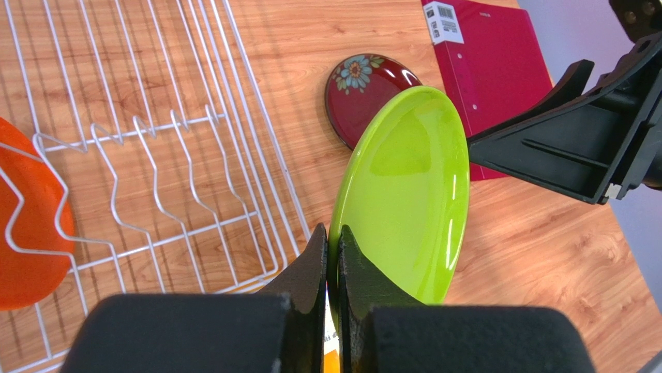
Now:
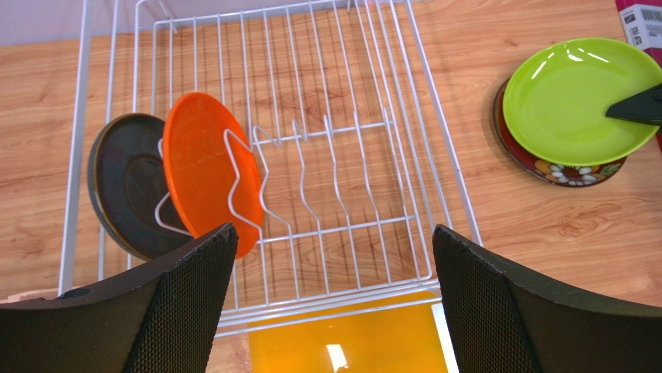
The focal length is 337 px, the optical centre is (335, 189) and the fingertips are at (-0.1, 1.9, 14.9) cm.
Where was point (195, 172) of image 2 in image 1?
out of view
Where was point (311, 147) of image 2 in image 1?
[131, 148]
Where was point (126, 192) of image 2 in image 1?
out of view
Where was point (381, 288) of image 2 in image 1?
[228, 291]
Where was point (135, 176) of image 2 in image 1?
out of view
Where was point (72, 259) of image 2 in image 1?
out of view
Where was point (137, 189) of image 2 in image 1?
out of view
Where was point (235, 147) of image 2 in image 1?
[11, 163]
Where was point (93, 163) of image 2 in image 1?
out of view
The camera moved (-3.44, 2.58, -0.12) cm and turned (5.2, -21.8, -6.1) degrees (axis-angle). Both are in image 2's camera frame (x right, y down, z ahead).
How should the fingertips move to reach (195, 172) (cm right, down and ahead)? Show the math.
Match in image 1: out of view, so can't triangulate
Depth by eye ≈ 26.1 cm
Right of the camera = (x − centre x) × depth / focal length = (195 − 335) × 26.1 / 337 = -10.8 cm
Down from the camera = (y − centre y) × depth / focal length = (172 − 189) × 26.1 / 337 = -1.3 cm
From the fingertips = (right, down, depth) − fingertips = (-10.8, -1.3, 26.1) − (-0.1, 1.9, 14.9) = (-10.7, -3.2, 11.2) cm
Would the fingertips close on that exact spot? no
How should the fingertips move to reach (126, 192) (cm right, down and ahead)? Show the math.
Match in image 1: out of view, so can't triangulate
Depth by eye ≈ 27.3 cm
Right of the camera ≈ -17.2 cm
Down from the camera ≈ 0.2 cm
From the fingertips = (right, down, depth) − fingertips = (-17.2, 0.2, 27.3) − (-0.1, 1.9, 14.9) = (-17.1, -1.7, 12.4) cm
Would the fingertips close on that exact spot? no
